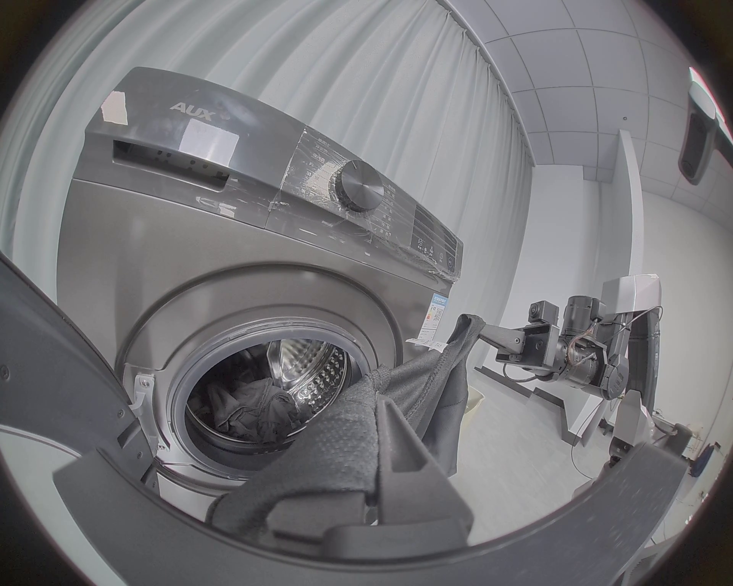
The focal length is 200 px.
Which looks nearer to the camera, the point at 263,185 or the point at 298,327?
the point at 263,185

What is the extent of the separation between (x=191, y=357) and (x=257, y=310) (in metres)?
0.091

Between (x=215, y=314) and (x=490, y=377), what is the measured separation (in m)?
2.694

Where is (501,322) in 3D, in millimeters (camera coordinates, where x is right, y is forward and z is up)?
(1613, 2070, -366)

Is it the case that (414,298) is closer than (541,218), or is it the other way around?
(414,298)

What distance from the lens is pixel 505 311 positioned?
6.708ft

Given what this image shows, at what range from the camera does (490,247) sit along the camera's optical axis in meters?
1.424

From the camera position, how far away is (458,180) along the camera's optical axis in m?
0.995

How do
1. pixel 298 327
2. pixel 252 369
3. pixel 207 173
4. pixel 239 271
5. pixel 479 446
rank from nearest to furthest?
1. pixel 207 173
2. pixel 239 271
3. pixel 298 327
4. pixel 252 369
5. pixel 479 446

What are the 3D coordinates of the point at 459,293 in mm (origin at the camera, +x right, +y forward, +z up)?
(650, 1307, -8)

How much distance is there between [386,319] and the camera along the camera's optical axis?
1.032ft

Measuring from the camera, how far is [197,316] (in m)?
0.161

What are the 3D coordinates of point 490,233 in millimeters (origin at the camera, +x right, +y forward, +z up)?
(975, 1367, 463)

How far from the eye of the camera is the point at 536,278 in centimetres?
181.3

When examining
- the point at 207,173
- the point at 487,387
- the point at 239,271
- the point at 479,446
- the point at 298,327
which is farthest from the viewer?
the point at 487,387

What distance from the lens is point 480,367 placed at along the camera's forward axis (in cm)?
213.9

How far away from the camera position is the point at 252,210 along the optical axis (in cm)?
15.9

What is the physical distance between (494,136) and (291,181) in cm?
187.3

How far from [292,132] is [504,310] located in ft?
8.517

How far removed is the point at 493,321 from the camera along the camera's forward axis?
1.904 m

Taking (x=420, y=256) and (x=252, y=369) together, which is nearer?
(x=420, y=256)

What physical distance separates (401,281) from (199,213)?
265 millimetres

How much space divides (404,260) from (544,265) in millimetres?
2465
